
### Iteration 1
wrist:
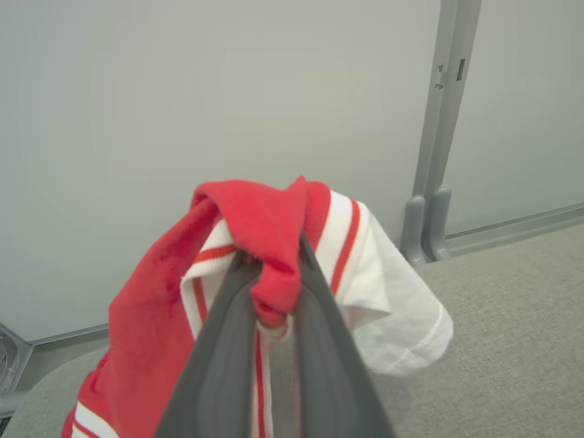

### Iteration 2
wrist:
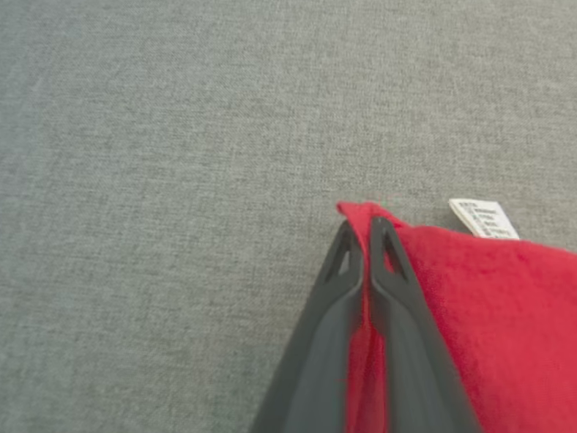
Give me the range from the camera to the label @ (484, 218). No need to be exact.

Around 11 centimetres

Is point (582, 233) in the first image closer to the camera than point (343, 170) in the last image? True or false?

False

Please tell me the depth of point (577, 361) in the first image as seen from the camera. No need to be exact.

Around 25 centimetres

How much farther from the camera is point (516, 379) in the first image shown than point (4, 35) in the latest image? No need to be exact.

7 centimetres

